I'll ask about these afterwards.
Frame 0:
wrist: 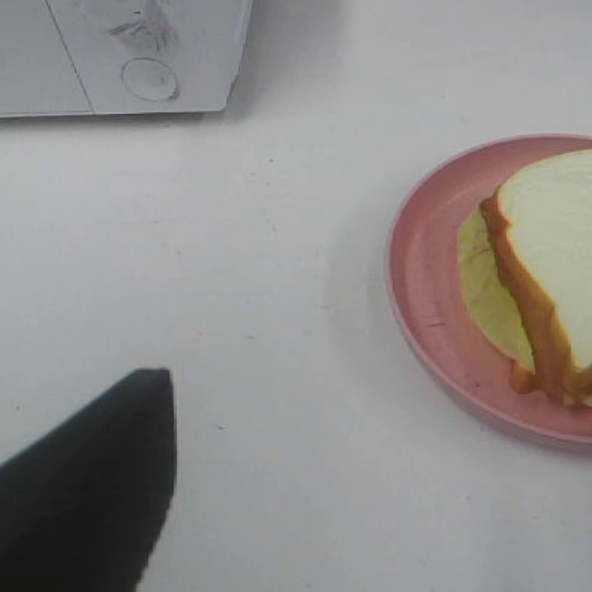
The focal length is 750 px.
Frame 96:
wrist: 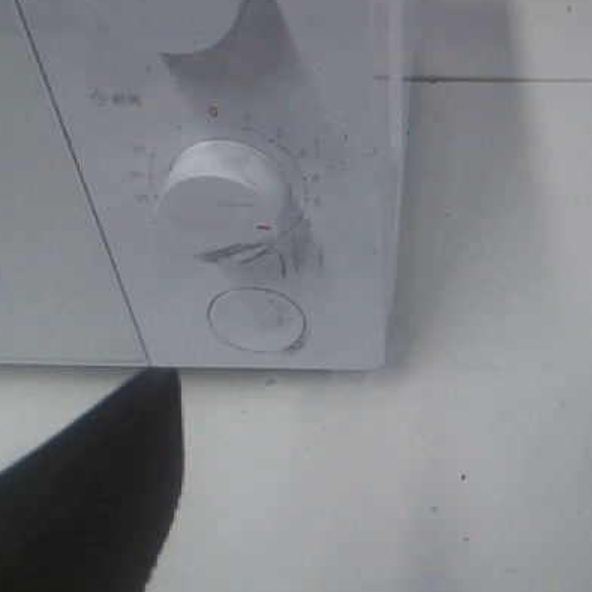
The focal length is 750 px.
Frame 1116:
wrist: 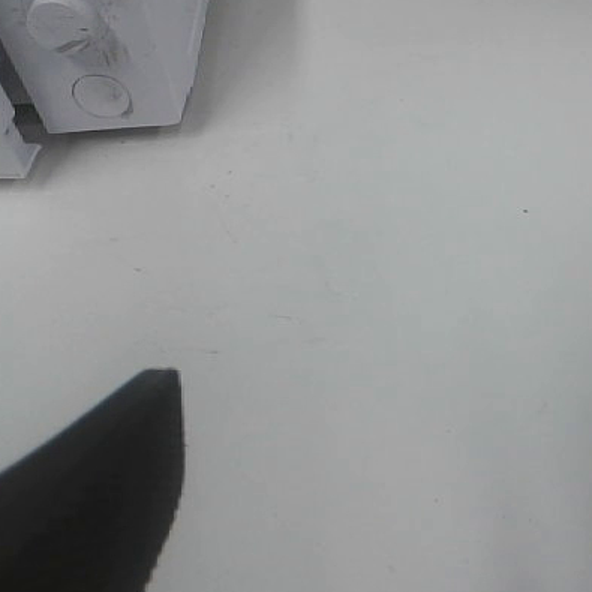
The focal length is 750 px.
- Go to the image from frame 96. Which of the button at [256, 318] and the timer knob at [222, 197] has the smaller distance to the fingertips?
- The timer knob
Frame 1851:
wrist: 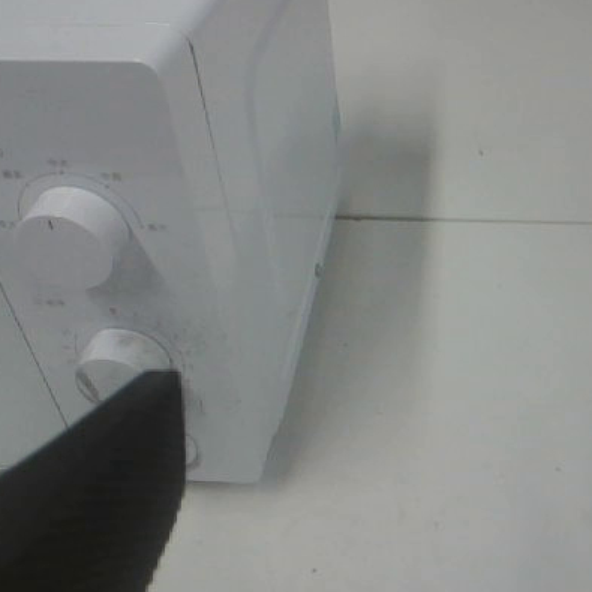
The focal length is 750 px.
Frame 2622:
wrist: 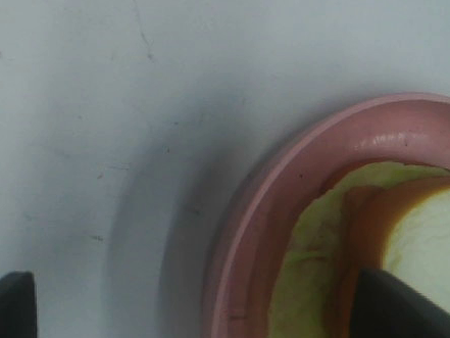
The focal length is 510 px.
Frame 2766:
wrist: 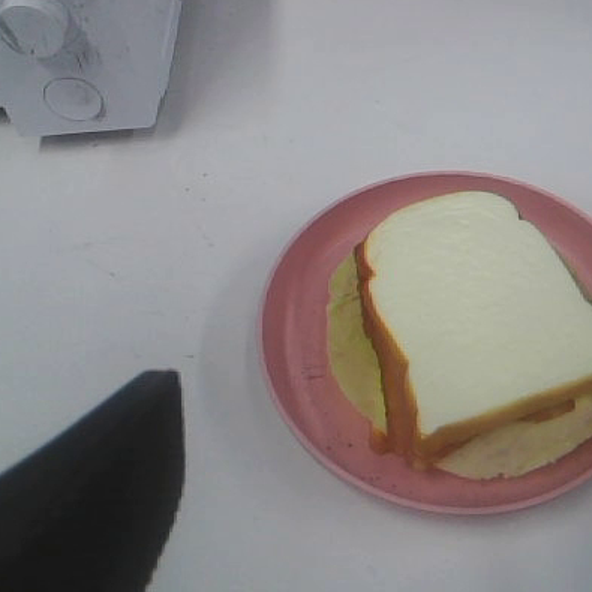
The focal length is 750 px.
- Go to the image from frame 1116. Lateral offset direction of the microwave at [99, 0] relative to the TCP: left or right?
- Left
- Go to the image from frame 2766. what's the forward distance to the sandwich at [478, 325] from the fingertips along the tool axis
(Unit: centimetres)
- 22.1 cm
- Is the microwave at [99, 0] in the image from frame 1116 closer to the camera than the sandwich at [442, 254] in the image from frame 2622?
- No
